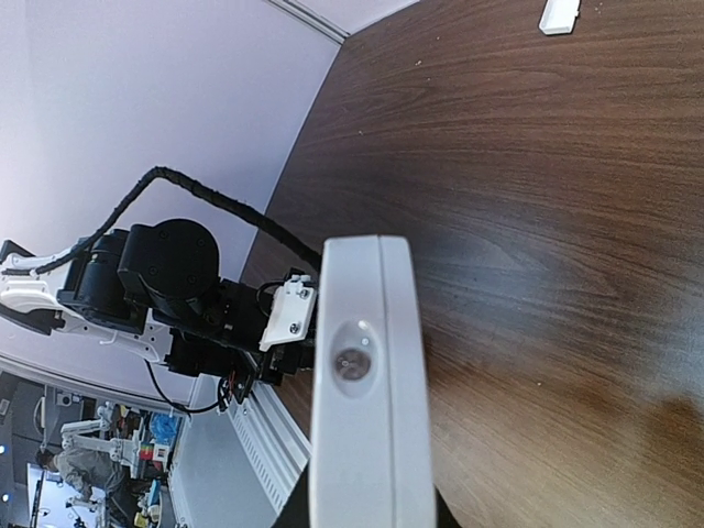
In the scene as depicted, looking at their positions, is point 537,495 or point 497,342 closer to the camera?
point 537,495

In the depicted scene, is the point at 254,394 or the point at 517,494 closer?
the point at 517,494

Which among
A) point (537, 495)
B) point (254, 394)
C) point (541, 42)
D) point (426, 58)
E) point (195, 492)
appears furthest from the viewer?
point (195, 492)

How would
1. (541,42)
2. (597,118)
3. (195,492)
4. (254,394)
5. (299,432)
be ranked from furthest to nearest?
1. (195,492)
2. (254,394)
3. (299,432)
4. (541,42)
5. (597,118)

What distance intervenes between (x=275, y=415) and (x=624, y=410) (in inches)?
17.47

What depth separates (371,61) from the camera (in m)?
0.620

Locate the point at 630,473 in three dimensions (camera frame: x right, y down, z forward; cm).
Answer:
(16.6, 12.8, 15.8)

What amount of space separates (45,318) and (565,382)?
22.49 inches

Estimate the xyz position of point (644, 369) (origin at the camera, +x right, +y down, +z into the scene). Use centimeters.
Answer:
(17.7, 6.6, 17.6)

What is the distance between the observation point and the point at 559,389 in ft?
0.717

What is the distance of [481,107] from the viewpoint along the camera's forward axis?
36.0cm

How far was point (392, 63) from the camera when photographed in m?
0.552

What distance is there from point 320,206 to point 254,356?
0.907ft

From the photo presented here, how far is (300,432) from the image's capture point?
17.15 inches

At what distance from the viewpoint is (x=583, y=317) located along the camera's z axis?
0.221 metres

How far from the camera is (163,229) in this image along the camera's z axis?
0.225 metres

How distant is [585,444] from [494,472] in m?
0.073

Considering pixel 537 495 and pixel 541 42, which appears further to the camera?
pixel 541 42

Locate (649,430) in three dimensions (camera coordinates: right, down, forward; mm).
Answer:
(175, 101, 160)

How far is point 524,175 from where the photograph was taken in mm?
296

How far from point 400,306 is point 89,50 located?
876 millimetres

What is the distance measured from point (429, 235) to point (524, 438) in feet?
0.694

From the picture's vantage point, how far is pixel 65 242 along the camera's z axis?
616 mm
